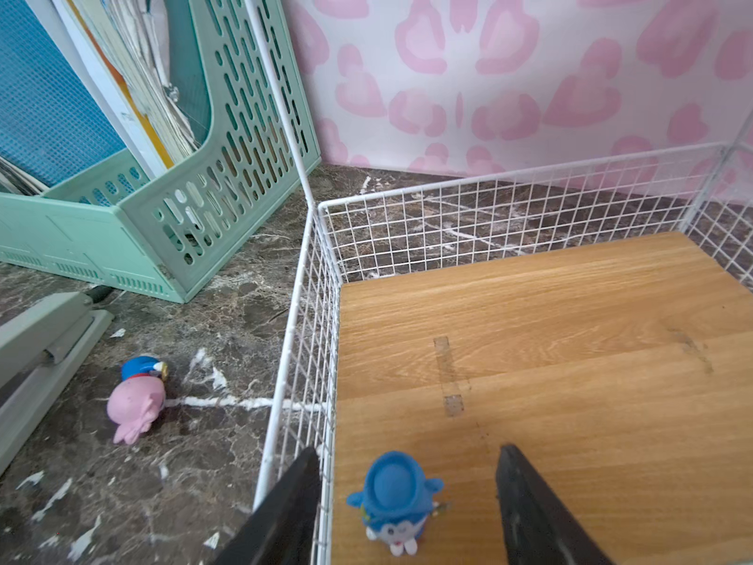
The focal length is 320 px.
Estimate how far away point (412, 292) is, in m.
0.247
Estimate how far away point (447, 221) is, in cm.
32.4
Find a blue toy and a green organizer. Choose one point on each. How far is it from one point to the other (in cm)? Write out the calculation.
Blue toy: pixel (396, 500), depth ≈ 11.9 cm
Green organizer: pixel (164, 245), depth ≈ 25.1 cm
Difference across the image ≈ 21.6 cm
Depth difference = 25.1 - 11.9 = 13.2 cm
Distance = √(difference across the image² + depth difference²) = √(21.6² + 13.2²) = 25.3 cm
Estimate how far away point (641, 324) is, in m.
0.210
